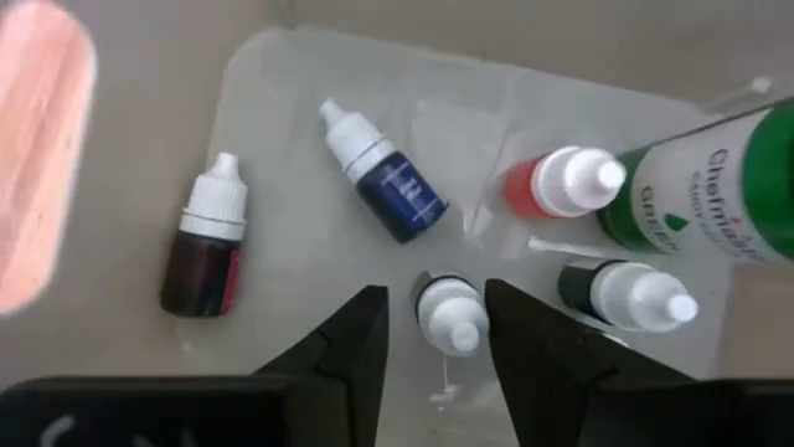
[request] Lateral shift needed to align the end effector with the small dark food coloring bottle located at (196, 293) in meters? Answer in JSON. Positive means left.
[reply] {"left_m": 0.069}
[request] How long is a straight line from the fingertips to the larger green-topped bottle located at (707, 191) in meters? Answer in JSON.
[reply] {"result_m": 0.066}
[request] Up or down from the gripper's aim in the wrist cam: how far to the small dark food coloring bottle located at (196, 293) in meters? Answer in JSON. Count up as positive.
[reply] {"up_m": -0.003}
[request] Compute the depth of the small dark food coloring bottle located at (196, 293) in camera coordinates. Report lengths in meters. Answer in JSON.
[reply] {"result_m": 0.115}
